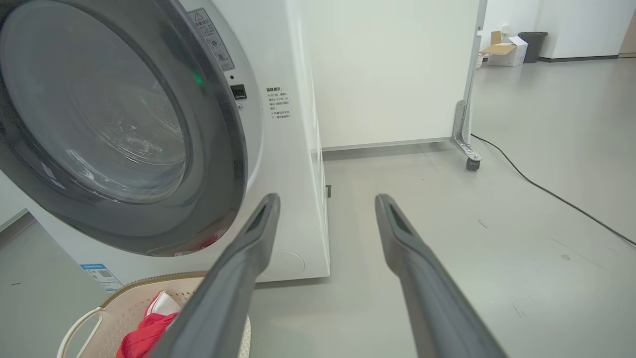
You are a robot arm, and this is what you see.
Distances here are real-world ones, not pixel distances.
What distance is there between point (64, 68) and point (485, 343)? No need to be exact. 54 cm
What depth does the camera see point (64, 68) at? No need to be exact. 34 cm
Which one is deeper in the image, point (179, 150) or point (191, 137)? Point (179, 150)
